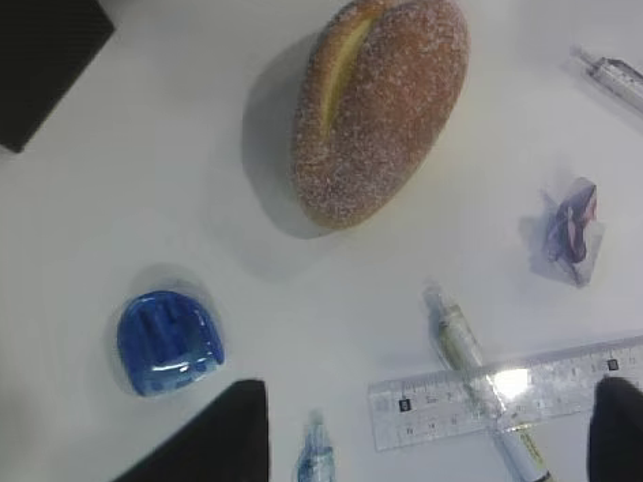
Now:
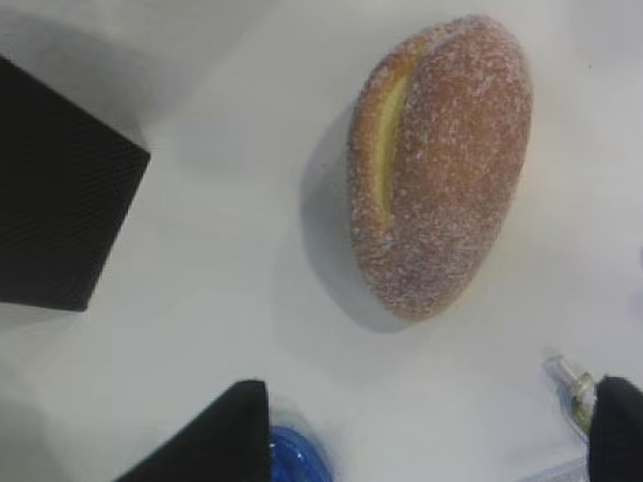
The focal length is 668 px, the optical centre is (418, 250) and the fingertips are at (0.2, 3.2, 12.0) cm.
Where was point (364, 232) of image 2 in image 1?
[305, 139]
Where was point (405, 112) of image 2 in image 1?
[363, 49]
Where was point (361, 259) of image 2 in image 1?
[297, 162]
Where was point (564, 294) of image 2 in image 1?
[452, 240]
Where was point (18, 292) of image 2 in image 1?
out of view
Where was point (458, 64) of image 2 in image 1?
[416, 22]
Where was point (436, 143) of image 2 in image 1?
[385, 80]
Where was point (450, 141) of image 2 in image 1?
[396, 82]
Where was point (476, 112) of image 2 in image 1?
[422, 64]
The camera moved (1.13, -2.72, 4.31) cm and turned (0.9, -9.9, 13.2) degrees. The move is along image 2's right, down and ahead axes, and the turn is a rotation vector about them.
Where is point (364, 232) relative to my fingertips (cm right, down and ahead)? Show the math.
In image 1: (305, 139)
Lens distortion: small
With the camera's turn undone = (305, 139) rotated by (-0.9, 9.9, -13.2) degrees = (400, 167)
Shift in y = 167 - 232 = -65 px
Pixels from centre = 167 - 250 = -83 px
Depth = (focal length * move down - pixels from centre * move ahead) / shift = (668 * (-2.72) - (-83) * 4.31) / (-65) = (-1816.96 - (-357.73)) / (-65) = -1459.23 / (-65) = 22.4 cm
Right of the camera = (x - centre x) * depth / focal length = (364 - 418) * 22.4 / 668 = -1.8 cm
Down from the camera = (y - centre y) * depth / focal length = (232 - 250) * 22.4 / 668 = -0.6 cm
From the fingertips = (right, down, depth) - fingertips = (-1.8, -0.6, 22.4) - (0.2, 3.2, 12.0) = (-2.0, -3.8, 10.4) cm
Would closing now pinch that exact spot? no
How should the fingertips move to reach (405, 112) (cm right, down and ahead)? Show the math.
In image 1: (363, 49)
Lens distortion: small
With the camera's turn undone = (363, 49) rotated by (-0.9, 9.9, -13.2) degrees = (435, 66)
Shift in y = 66 - 112 = -46 px
Pixels from centre = 66 - 250 = -184 px
Depth = (focal length * move down - pixels from centre * move ahead) / shift = (668 * (-2.72) - (-184) * 4.31) / (-46) = (-1816.96 - (-793.04)) / (-46) = -1023.92 / (-46) = 22.3 cm
Right of the camera = (x - centre x) * depth / focal length = (405 - 418) * 22.3 / 668 = -0.4 cm
Down from the camera = (y - centre y) * depth / focal length = (112 - 250) * 22.3 / 668 = -4.6 cm
From the fingertips = (right, down, depth) - fingertips = (-0.4, -4.6, 22.3) - (0.2, 3.2, 12.0) = (-0.6, -7.8, 10.3) cm
Would closing now pinch that exact spot? no
